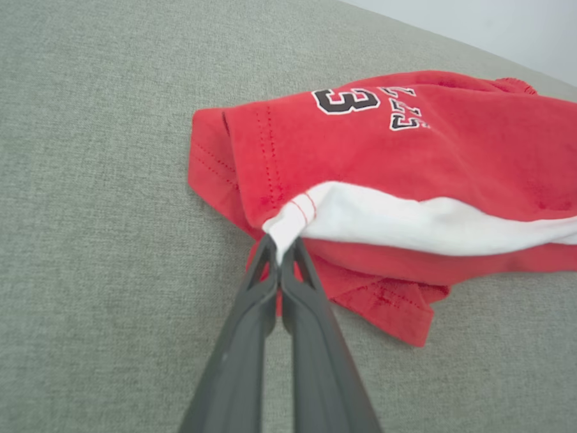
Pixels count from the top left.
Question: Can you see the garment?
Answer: Yes.

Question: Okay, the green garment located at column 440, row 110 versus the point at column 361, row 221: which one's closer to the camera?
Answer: Can't see any green garment.

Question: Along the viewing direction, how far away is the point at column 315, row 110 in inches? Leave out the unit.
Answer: 5.1

